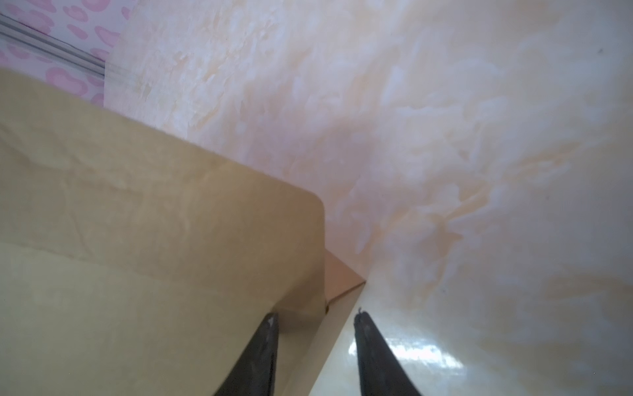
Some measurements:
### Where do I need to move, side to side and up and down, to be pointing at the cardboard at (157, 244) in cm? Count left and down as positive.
5.8, -3.8

